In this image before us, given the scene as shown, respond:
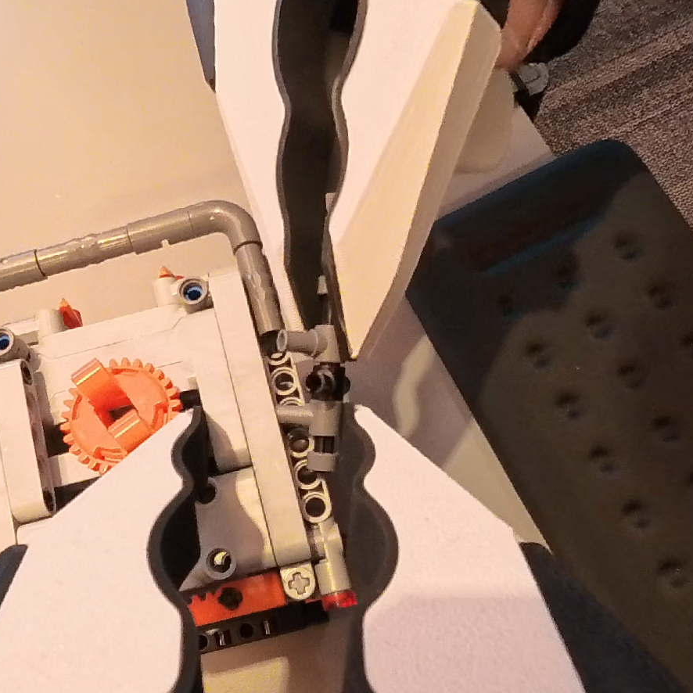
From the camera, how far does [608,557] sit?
213 millimetres

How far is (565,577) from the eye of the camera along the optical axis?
86mm

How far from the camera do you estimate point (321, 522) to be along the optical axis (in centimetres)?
13.9

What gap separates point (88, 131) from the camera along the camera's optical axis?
305 mm

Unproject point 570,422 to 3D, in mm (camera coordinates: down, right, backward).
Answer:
(29, 77, -230)

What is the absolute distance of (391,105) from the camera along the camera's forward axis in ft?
0.421

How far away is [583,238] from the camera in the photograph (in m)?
0.258

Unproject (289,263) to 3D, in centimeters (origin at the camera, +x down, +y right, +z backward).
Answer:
(-1.6, -1.3, -14.1)

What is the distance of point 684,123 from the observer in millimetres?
1510

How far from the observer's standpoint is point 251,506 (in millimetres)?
136

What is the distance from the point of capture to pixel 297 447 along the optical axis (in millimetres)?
148
